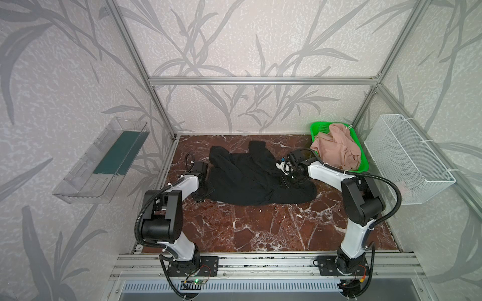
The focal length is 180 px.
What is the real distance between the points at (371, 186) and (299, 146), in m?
0.674
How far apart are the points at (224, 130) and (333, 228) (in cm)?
86.0
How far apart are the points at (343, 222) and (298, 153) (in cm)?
40.5
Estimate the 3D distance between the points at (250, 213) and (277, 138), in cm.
53.9
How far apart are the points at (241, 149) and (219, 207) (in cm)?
39.0
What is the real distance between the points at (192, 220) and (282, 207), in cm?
43.8
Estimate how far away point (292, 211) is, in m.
0.907
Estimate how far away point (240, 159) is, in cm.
108.7
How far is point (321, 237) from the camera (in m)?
0.829
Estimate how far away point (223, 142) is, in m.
1.206
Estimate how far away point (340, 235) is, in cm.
83.8
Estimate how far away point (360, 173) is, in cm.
54.2
